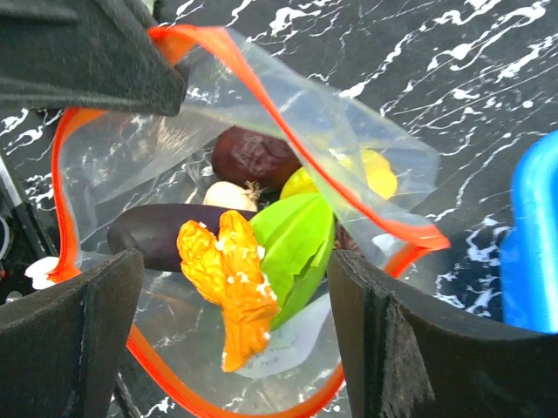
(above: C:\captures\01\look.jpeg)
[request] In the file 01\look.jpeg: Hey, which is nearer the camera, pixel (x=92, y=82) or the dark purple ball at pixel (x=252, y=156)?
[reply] Pixel (x=92, y=82)
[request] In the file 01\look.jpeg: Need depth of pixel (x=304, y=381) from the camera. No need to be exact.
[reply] About 0.31 meters
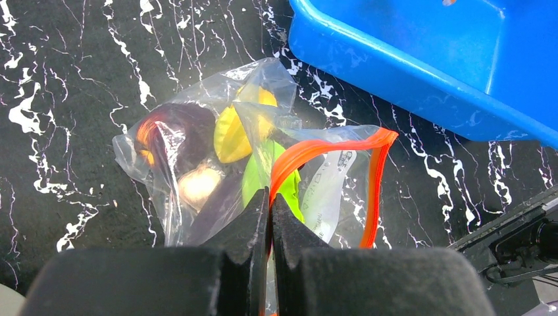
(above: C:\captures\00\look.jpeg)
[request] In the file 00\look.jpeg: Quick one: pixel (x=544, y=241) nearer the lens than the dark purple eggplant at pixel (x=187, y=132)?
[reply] No
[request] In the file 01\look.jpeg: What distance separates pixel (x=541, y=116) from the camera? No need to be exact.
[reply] About 0.34 meters
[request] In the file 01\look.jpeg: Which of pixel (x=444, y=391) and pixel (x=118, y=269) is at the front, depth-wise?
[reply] Pixel (x=444, y=391)
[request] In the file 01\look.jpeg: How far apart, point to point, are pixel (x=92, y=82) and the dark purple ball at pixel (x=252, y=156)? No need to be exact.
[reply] About 0.21 meters
